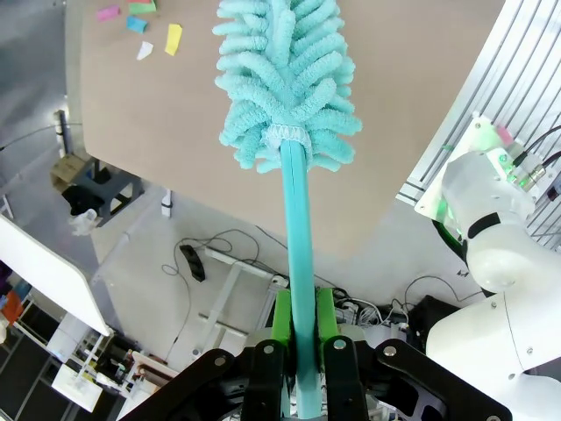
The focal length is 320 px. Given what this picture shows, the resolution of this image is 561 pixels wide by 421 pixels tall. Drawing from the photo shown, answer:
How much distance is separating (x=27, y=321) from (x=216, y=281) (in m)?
5.400

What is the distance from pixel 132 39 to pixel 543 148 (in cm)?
75.2

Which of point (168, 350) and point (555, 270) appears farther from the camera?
point (168, 350)

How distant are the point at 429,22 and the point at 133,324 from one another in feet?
14.182

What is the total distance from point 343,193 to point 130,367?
5.139m

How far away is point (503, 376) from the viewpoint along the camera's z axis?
0.881 feet

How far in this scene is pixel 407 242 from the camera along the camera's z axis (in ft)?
5.194

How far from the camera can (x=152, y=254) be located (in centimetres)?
236.9

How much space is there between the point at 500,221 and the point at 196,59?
1.622ft

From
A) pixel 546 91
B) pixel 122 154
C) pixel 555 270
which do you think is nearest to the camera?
pixel 555 270

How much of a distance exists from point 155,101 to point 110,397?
6729 mm

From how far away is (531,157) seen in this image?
18.12 inches

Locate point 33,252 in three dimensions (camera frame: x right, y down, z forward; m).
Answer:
(-1.080, 0.157, 1.064)

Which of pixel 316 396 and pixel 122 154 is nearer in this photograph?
pixel 316 396

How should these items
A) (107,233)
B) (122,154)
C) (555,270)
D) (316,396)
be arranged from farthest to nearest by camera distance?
(107,233)
(122,154)
(555,270)
(316,396)

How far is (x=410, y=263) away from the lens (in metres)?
1.672

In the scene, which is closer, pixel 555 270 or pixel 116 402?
pixel 555 270

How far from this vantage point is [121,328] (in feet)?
13.017

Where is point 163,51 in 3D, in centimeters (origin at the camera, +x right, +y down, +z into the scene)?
(-18.1, -24.6, 40.9)

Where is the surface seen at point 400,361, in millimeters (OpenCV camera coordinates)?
(37, 47, 90)

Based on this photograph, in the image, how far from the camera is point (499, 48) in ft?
1.289

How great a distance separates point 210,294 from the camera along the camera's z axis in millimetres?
2481

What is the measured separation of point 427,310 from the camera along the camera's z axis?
5.671 ft
